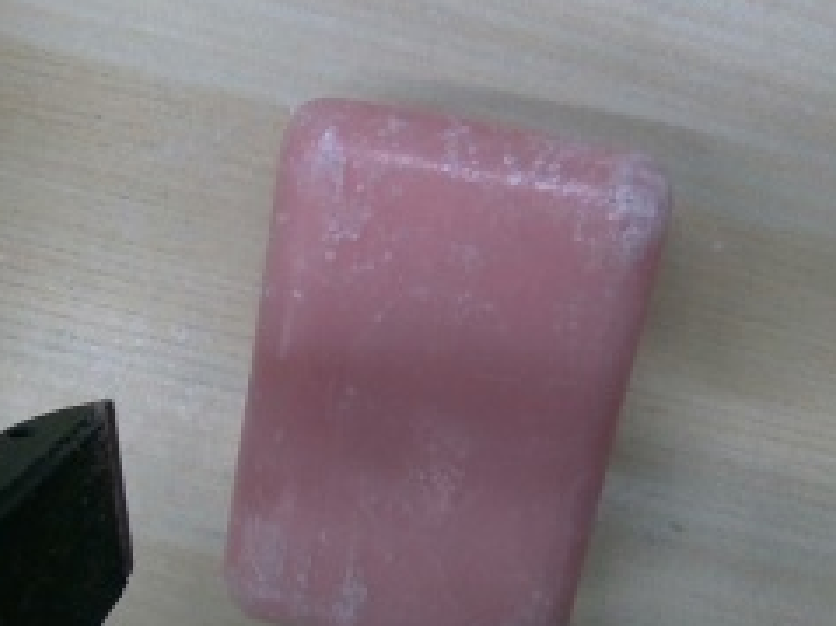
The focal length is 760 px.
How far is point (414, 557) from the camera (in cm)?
10.6
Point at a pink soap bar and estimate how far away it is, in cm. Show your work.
Location: (452, 379)
Edges: (253, 347), (616, 420)
Size in pixels = √((616 - 253)² + (420 - 347)²) = 370 px
Real size ≈ 5.0 cm
Depth = focal length × real size / size in pixels = 760 × 5.0 / 370 = 10.3 cm
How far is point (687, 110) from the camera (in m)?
0.120
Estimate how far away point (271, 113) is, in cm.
12.6
